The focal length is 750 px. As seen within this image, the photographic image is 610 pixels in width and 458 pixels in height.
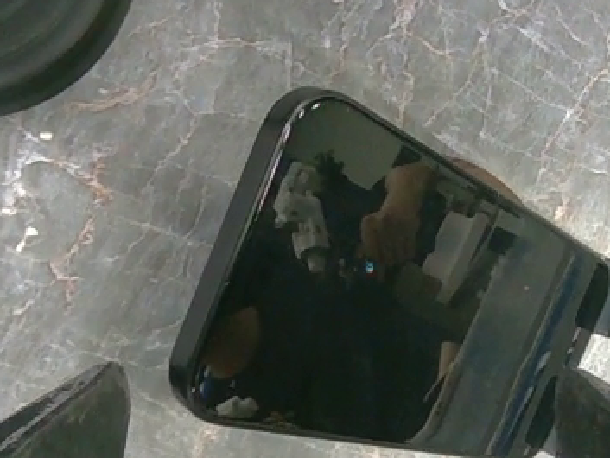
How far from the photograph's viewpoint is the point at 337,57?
0.843 ft

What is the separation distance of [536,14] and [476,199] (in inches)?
4.26

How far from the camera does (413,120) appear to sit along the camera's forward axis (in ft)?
0.845

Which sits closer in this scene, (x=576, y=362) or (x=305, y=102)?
(x=305, y=102)

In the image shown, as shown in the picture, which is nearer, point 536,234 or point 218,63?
point 536,234

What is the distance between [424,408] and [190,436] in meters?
0.093

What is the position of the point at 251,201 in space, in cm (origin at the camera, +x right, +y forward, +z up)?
(-1.0, 14.3, 0.5)

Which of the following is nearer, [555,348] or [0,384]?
[555,348]

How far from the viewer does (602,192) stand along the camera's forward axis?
0.260 meters

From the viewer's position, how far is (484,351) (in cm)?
20.1

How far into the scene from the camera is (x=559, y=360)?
22.7 centimetres

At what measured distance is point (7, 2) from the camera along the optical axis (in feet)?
0.775

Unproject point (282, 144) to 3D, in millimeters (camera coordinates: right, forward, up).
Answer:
(-4, 142, 15)

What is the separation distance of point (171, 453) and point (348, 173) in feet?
0.455

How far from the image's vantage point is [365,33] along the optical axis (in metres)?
0.258

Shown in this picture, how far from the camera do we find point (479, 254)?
0.190 m

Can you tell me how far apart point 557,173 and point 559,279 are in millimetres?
57

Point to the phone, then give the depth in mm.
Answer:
(370, 292), 168 mm
